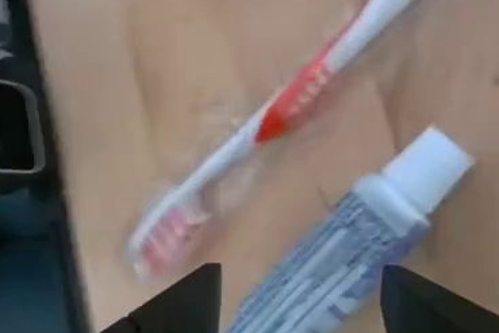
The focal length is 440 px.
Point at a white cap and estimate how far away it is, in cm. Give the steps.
Pixel: (423, 173)
Opposite edges: (405, 149), (451, 189)
Apparent span = √((451 - 405)² + (189 - 149)²) = 61 px
True span ≈ 1.6 cm
Distance = focal length · true span / apparent span = 440 · 1.6 / 61 = 11.5 cm
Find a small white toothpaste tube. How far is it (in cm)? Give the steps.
Pixel: (315, 290)
Opposite edges: (307, 235), (369, 294)
Apparent span = √((369 - 307)² + (294 - 235)²) = 86 px
True span ≈ 2.3 cm
Distance = focal length · true span / apparent span = 440 · 2.3 / 86 = 11.8 cm
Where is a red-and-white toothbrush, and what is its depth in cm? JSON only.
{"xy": [165, 237], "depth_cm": 17.2}
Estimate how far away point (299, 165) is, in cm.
14.5
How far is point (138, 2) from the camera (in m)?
0.179
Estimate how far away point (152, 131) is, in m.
0.176
